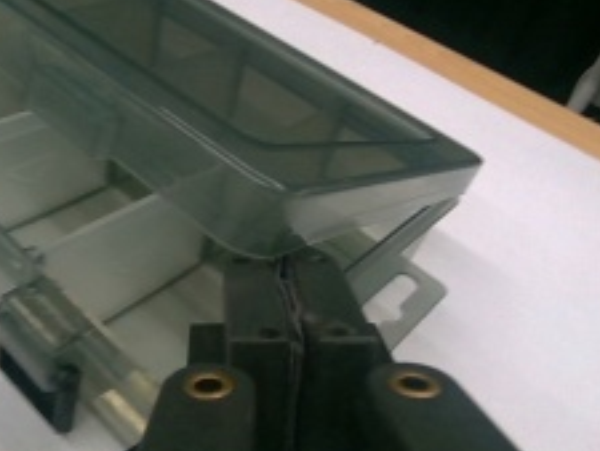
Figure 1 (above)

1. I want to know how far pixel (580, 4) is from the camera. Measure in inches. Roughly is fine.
72
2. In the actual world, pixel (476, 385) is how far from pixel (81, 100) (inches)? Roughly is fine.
6
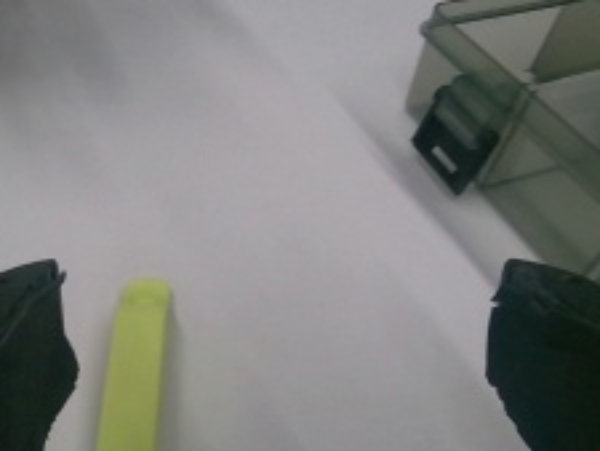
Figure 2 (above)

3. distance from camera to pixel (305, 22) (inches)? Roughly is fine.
11
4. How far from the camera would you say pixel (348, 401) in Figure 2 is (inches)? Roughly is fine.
6
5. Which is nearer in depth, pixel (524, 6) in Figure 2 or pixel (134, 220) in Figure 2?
pixel (134, 220) in Figure 2
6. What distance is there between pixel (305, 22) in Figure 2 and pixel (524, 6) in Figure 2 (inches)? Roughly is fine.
4
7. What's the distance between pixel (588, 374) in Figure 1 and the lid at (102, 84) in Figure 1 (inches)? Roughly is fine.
7
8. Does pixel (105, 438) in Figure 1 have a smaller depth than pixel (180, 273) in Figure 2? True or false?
True
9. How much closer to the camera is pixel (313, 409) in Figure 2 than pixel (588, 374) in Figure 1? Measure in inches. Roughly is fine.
2
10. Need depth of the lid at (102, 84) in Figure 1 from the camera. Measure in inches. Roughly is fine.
4
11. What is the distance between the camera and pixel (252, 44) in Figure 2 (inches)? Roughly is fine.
10
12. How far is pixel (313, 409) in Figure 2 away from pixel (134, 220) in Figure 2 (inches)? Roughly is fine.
3
